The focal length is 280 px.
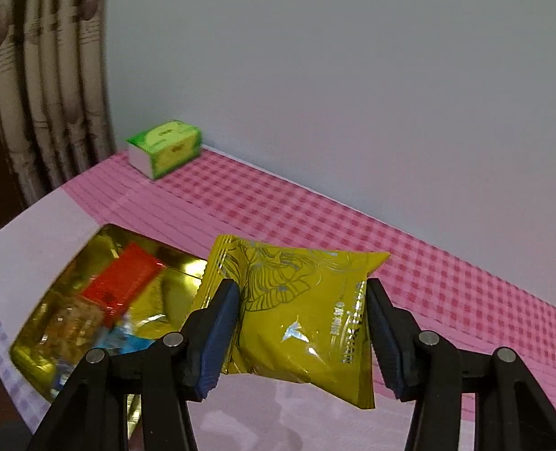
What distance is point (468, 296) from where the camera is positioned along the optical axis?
1.204ft

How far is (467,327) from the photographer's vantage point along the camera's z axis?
12.72 inches

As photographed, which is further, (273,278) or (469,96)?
(469,96)

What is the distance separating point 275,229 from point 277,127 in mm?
193

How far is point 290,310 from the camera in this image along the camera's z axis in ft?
0.338

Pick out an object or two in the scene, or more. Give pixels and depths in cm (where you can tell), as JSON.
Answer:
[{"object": "yellow snack packet", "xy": [301, 313], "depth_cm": 10.2}, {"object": "tin", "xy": [35, 358]}]

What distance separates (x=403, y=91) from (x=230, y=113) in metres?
0.335

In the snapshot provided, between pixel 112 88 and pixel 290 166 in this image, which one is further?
pixel 112 88

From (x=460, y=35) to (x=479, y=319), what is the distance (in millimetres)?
422

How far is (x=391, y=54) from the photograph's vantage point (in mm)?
318

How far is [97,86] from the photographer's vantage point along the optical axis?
694 millimetres

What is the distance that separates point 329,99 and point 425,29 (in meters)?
0.193

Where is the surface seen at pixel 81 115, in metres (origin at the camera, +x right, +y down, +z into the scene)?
(-0.667, -0.356, 0.709)

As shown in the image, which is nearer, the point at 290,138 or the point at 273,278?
the point at 273,278

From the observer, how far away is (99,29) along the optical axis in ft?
1.885

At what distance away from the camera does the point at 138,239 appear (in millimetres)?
327

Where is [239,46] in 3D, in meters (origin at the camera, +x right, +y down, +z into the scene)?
(-0.076, -0.324, 0.430)

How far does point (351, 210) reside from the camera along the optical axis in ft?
1.623
